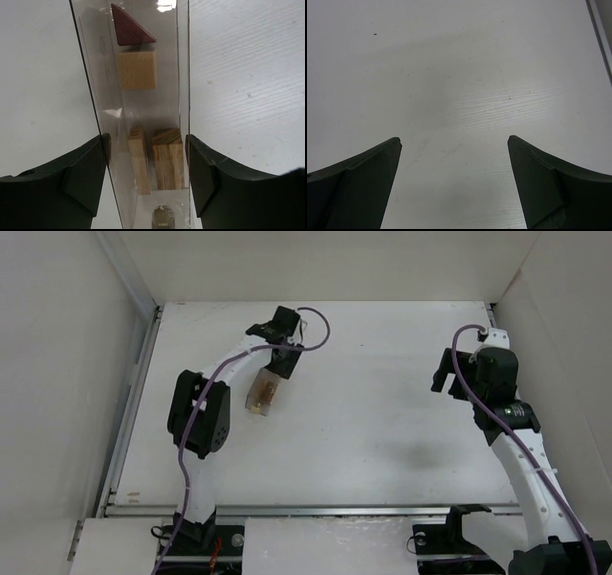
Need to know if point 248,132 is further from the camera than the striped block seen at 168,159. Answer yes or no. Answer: yes
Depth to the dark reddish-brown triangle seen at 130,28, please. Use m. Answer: 0.136 m
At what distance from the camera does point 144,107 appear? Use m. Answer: 0.187 m
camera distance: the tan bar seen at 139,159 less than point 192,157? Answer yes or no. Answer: no
